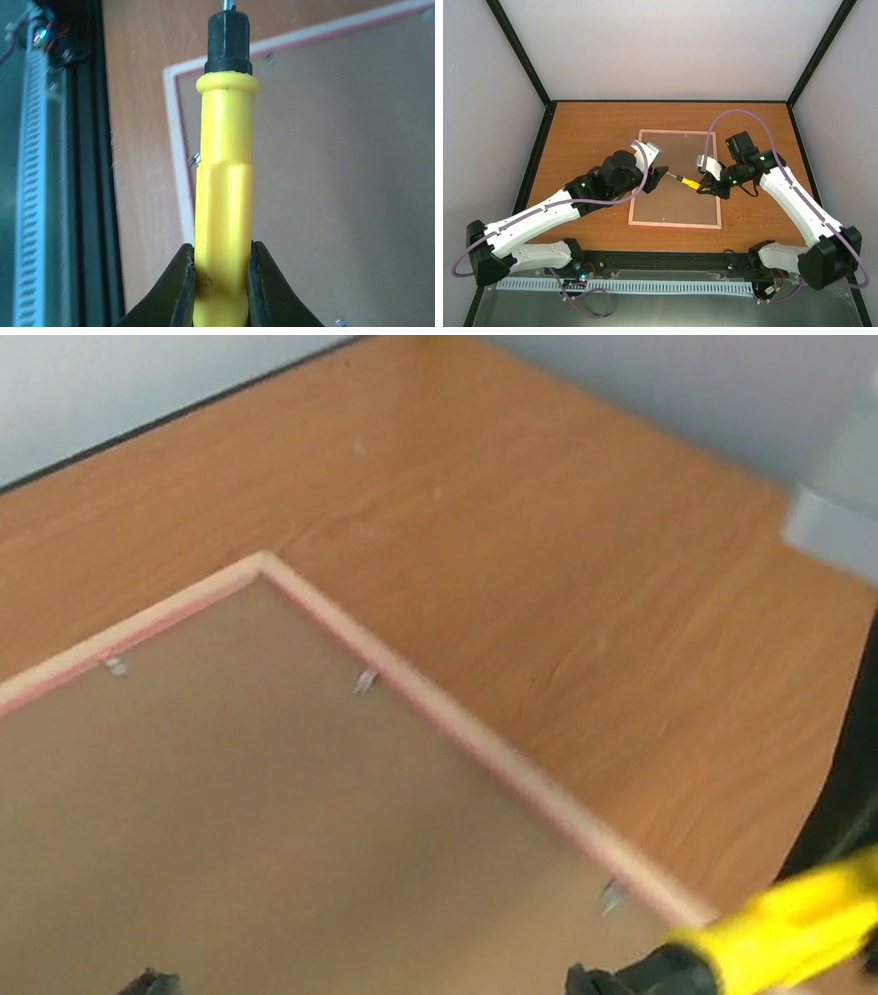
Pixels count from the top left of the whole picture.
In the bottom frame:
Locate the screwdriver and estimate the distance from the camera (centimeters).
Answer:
(783, 924), 16.7 centimeters

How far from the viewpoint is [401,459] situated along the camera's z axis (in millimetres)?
639

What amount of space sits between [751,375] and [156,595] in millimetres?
494

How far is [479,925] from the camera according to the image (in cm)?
38.0

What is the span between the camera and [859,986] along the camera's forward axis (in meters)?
0.386

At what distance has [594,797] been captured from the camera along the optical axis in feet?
1.448

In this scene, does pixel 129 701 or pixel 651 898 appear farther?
pixel 129 701

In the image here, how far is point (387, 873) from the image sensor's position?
39.2cm

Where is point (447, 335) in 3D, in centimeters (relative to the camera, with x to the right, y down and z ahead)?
(0.6, -30.6, 78.3)

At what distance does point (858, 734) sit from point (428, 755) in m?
0.276

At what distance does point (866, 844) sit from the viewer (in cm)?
19.6

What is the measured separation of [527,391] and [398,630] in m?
0.319

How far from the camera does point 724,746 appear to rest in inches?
18.79

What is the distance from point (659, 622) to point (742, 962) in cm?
40.5

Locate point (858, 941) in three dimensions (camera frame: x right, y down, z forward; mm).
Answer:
(91, 61, 180)

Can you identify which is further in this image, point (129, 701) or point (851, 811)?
point (129, 701)

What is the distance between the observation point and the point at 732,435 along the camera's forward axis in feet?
2.333

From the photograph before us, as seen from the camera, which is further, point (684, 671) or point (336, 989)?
point (684, 671)
